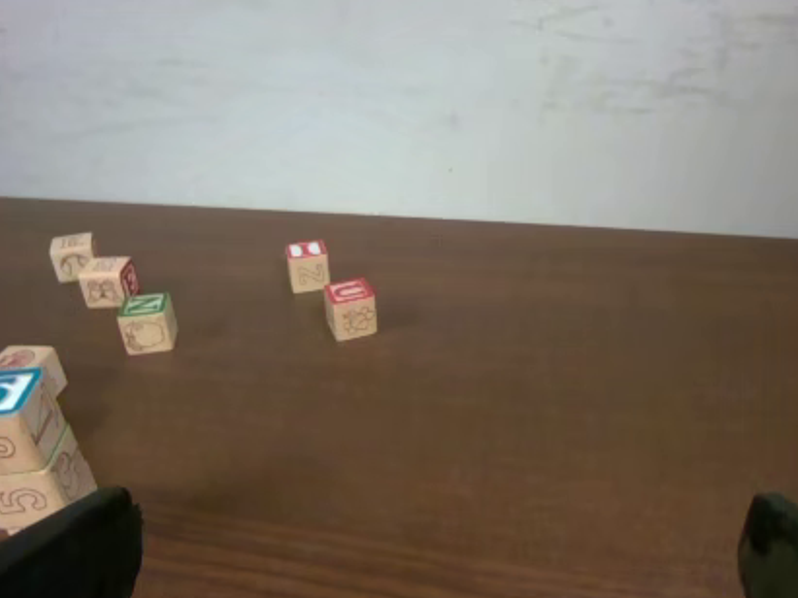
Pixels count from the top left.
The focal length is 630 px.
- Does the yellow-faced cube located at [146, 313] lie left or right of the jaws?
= left
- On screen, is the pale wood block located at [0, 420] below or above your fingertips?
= above
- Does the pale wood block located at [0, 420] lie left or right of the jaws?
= left
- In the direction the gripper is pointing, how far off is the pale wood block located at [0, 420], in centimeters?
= 12.5
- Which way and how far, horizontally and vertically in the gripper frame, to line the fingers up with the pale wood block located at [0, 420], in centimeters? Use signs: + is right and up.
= (-16.9, -7.4)
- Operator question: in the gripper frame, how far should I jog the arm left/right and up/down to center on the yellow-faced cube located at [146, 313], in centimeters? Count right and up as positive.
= (-19.8, -11.9)
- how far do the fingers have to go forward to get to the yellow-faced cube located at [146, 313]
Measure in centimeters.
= 30.6
